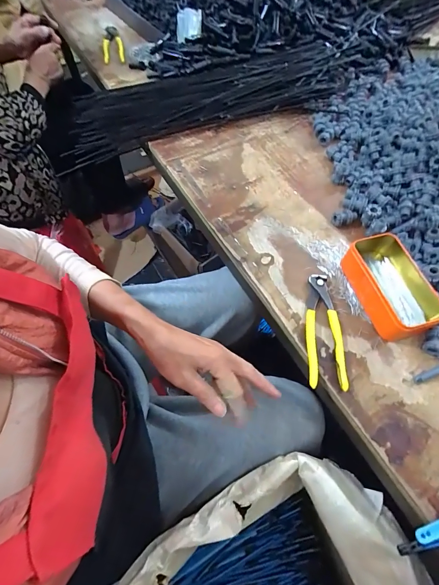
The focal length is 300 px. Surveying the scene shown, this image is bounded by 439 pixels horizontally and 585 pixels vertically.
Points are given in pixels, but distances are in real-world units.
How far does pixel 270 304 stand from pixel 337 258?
0.464 ft

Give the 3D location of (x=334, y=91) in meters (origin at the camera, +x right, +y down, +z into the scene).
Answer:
(0.253, -0.441, 0.667)

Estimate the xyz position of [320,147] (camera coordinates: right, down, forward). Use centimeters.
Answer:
(20.6, -29.5, 62.0)

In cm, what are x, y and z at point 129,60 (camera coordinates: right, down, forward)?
(-22.3, -57.4, 75.1)

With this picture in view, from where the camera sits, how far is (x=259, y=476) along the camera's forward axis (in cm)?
39.1

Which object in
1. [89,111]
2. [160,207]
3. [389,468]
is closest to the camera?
[389,468]

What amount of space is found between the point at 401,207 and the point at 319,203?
128 mm

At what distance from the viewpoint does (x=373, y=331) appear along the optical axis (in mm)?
431

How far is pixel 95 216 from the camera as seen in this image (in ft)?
4.25

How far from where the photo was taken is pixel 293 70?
66.4 cm

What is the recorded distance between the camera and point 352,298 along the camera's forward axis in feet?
1.49

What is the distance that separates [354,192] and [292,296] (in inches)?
9.26

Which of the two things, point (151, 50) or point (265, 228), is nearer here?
point (265, 228)

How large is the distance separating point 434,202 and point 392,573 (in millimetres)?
493

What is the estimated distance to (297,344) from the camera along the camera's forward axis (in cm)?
42.5

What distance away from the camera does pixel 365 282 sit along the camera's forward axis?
459 millimetres

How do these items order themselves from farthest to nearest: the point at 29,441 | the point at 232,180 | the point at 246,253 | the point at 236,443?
1. the point at 232,180
2. the point at 246,253
3. the point at 236,443
4. the point at 29,441

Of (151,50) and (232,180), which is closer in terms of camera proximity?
(232,180)

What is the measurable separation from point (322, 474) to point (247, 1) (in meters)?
1.02

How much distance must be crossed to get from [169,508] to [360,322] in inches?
14.61

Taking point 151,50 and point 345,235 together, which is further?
point 151,50

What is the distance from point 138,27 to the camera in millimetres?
820

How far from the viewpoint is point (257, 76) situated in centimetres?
65.7
